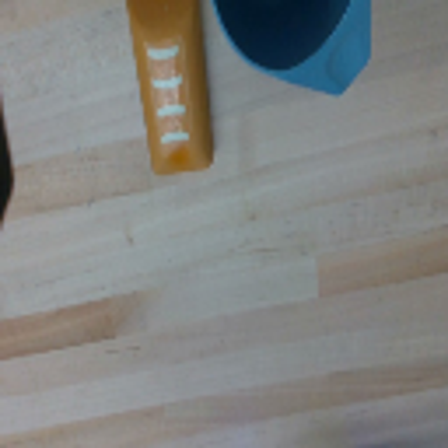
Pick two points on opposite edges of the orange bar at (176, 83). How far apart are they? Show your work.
True size ≈ 4.4 cm
Endpoints: (142, 88), (205, 79)
Apparent size = √((205 − 142)² + (88 − 79)²) = 64 px
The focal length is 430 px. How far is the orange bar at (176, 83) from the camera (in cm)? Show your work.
Depth = focal length × true size ÷ apparent size = 430 × 4.4 ÷ 64 = 29.6 cm
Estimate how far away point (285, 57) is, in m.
0.228
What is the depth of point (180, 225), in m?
0.369
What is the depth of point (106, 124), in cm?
33.7
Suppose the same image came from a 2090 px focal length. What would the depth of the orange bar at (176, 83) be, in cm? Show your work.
Depth = focal length × true size ÷ apparent size = 2090 × 4.4 ÷ 64 = 143.7 cm
